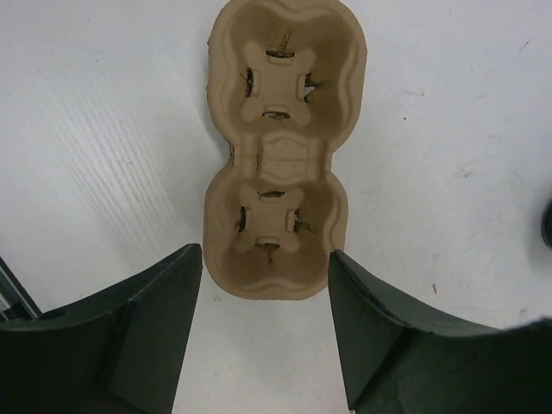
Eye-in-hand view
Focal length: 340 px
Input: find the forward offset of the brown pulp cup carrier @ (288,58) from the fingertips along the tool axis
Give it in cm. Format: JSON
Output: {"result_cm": 17.5}
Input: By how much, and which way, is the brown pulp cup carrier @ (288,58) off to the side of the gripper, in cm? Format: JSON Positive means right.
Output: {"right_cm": 1.3}
